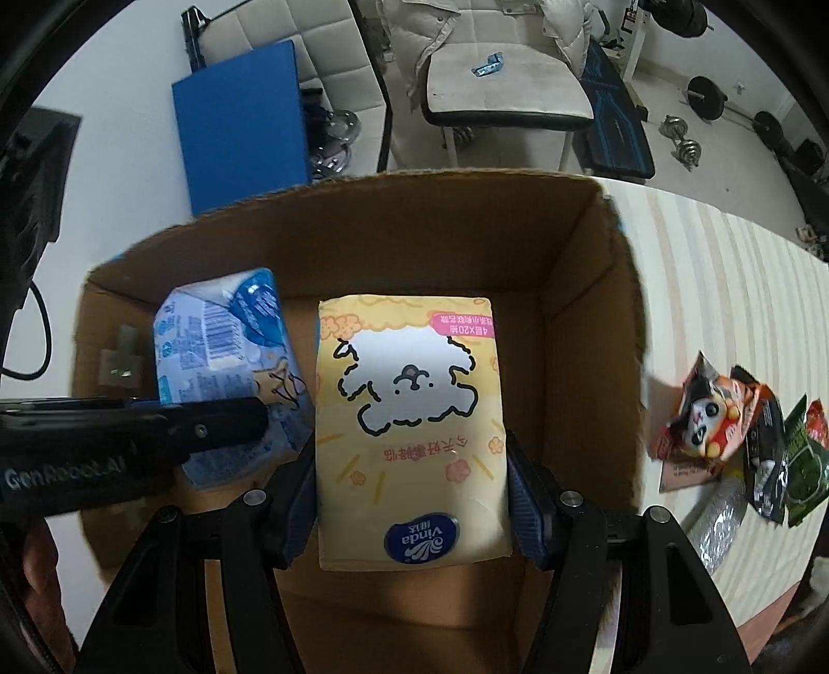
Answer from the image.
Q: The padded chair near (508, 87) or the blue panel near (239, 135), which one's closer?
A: the blue panel
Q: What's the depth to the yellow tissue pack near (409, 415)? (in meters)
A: 0.091 m
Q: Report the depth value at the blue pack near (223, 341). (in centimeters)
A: 11.9 cm
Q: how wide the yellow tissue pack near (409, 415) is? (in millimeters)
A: 56 mm
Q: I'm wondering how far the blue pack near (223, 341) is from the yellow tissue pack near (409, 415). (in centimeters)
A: 8.7 cm
